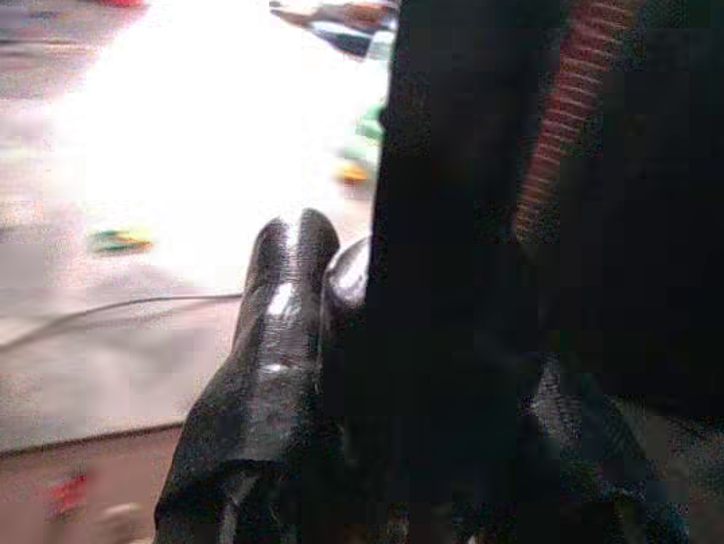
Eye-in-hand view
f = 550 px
What's the z-distance of the spot at (685, 100) from the camera? A rough figure will do. Reply in plain English.
=> It's 808 millimetres away.
Tell me the distance from the viewpoint to the spot at (343, 527). A rough figure will do. Reply in plain English.
=> Estimated at 68 millimetres.
Which has the larger depth value, the spot at (47, 443) or the spot at (386, 150)? Reply in plain English.
=> That's the spot at (47, 443).
Estimate the camera's range to the spot at (680, 101). A rough figure will do. Reply in plain English.
=> Approximately 809 millimetres.
Tell me which of the spot at (291, 322) and the spot at (678, 92) sits nearer to the lens. Reply in plain English.
=> The spot at (291, 322).
how far between the spot at (685, 100) and the spot at (291, 322)
A rough figure will do. Reply in plain English.
=> approx 921 millimetres
